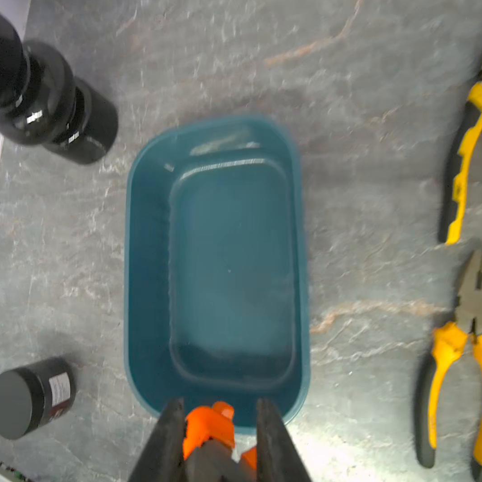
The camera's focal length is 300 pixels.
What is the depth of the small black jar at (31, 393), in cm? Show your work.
Real size ≈ 6.5 cm
Edge pixels: (22, 366), (43, 425)
Size in the image = √((43 − 22)² + (425 − 366)²) = 63 px
Depth = focal length × real size ÷ size in the image = 300 × 6.5 ÷ 63 = 31.0 cm
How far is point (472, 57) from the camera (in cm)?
26.5
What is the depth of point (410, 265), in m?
0.265
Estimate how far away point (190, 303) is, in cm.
33.0
